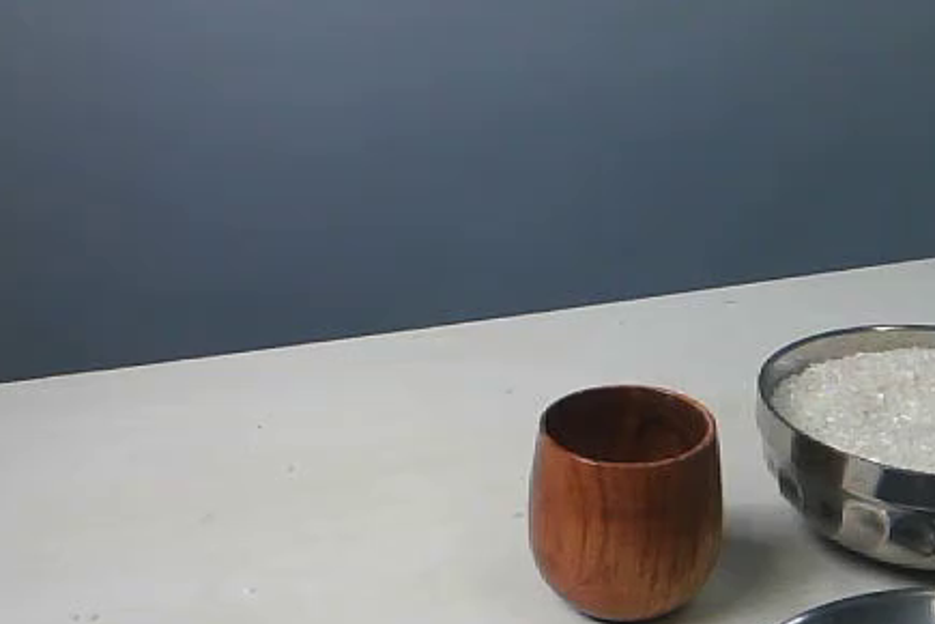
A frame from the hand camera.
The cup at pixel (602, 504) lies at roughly 38 centimeters from the camera.
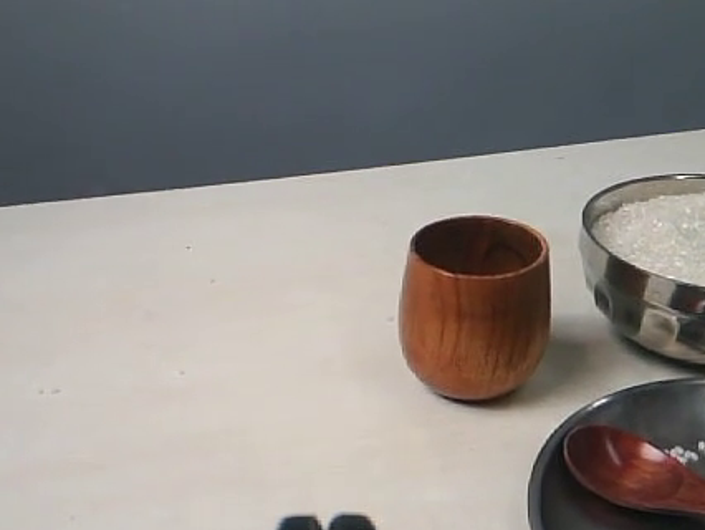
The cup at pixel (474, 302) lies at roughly 37 centimeters from the camera.
